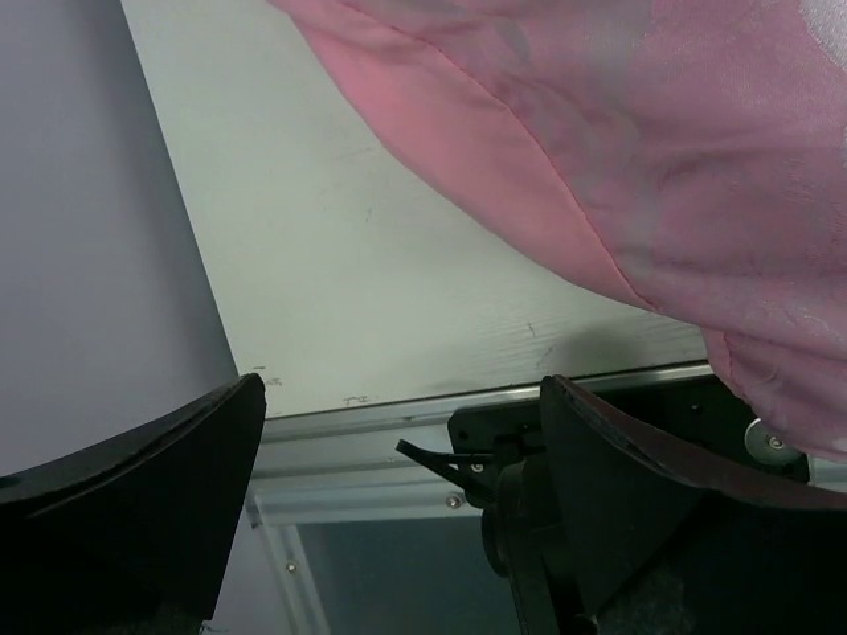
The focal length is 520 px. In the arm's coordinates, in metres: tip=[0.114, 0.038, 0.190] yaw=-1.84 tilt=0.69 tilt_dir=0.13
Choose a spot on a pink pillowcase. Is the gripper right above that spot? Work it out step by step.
Pink pillowcase: pixel (651, 144)
Going straight down, the gripper lands at: (516, 280)
Offset right in the image ≈ 0.060 m
Offset up in the image ≈ 0.066 m
Image right, in the arm's axes = (cos(yaw), sin(yaw)) = (cos(-1.84), sin(-1.84)) = (-0.266, -0.964)
Image up, in the arm's axes = (-sin(yaw), cos(yaw)) = (0.964, -0.266)
Move = offset right × image right + offset up × image up = 0.060 × (-0.266, -0.964) + 0.066 × (0.964, -0.266) = (0.048, -0.075) m
Target = tip + move = (0.114, 0.038) + (0.048, -0.075) = (0.162, -0.037) m
Length of the move = √(0.048² + (-0.075)²) = 0.089 m
Lined up (within 0.02 m)? 0.089 ≥ 0.02, so no
